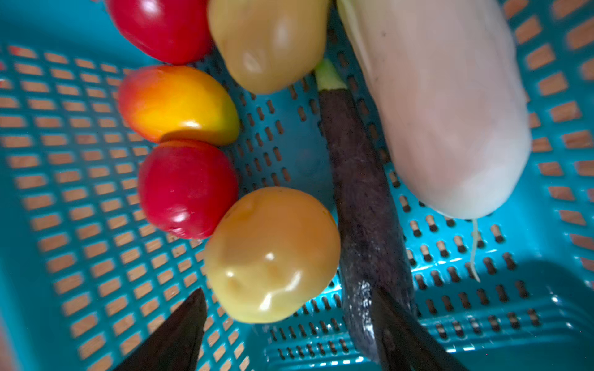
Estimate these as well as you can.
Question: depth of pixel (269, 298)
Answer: ~10.4cm

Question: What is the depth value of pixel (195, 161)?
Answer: ~12.1cm

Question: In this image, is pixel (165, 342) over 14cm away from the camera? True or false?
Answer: false

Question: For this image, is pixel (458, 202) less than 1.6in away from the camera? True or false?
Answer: false

